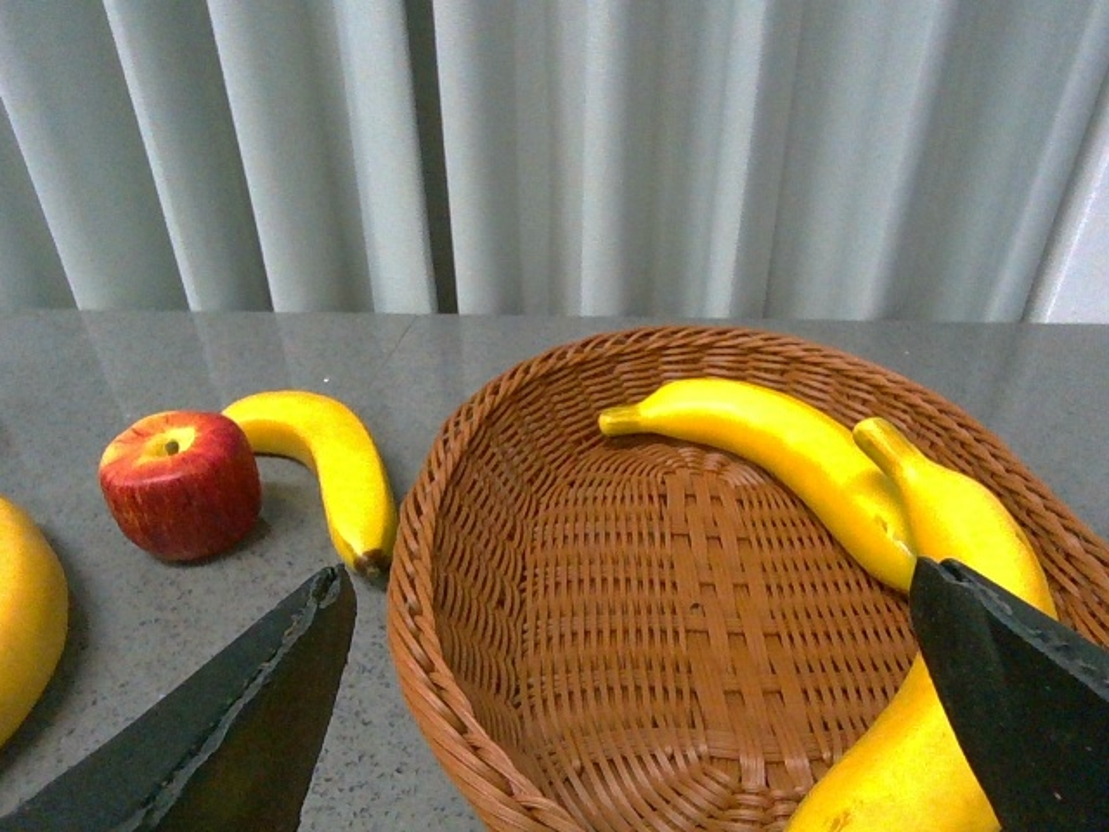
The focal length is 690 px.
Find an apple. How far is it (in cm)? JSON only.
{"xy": [179, 472], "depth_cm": 31.2}
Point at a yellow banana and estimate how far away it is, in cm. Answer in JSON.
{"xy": [749, 420], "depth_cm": 36.8}
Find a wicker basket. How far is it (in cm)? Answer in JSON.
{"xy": [636, 642], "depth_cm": 27.7}
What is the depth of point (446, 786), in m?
0.232
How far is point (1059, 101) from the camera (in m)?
0.532
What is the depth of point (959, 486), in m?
0.268
